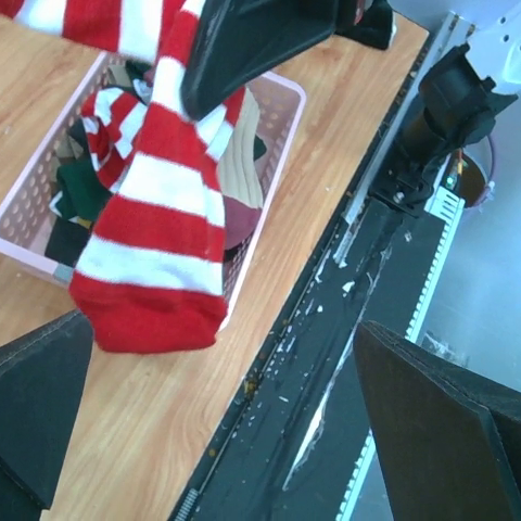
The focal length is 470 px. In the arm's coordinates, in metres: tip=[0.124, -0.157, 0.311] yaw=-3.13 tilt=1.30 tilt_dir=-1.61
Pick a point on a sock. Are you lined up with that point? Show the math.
Sock: pixel (145, 288)
Spot straight below the gripper: (157, 421)
Error right in the image ~ -0.024 m
Error up in the image ~ 0.014 m
Image right, in the arm's axes = (cos(yaw), sin(yaw)) = (cos(-3.13), sin(-3.13)) = (-1.000, -0.012)
Image up, in the arm's axes = (-sin(yaw), cos(yaw)) = (0.012, -1.000)
Move = error right * image right + error up * image up = -0.024 * (-1.000, -0.012) + 0.014 * (0.012, -1.000) = (0.024, -0.014) m
Target = tip + move = (0.124, -0.157) + (0.024, -0.014) = (0.148, -0.171) m
Distance to move = sqrt(0.024**2 + (-0.014)**2) = 0.028 m
Lined up (within 0.02 m)? 0.028 >= 0.02, so no
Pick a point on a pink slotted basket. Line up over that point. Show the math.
Pink slotted basket: pixel (21, 223)
Spot straight below the gripper: (157, 421)
Error right in the image ~ -0.136 m
Error up in the image ~ 0.158 m
Image right, in the arm's axes = (cos(yaw), sin(yaw)) = (cos(-3.13), sin(-3.13)) = (-1.000, -0.012)
Image up, in the arm's axes = (-sin(yaw), cos(yaw)) = (0.012, -1.000)
Move = error right * image right + error up * image up = -0.136 * (-1.000, -0.012) + 0.158 * (0.012, -1.000) = (0.138, -0.156) m
Target = tip + move = (0.124, -0.157) + (0.138, -0.156) = (0.262, -0.313) m
Distance to move = sqrt(0.138**2 + (-0.156)**2) = 0.208 m
Lined up before the move (within 0.02 m)? 0.208 >= 0.02, so no
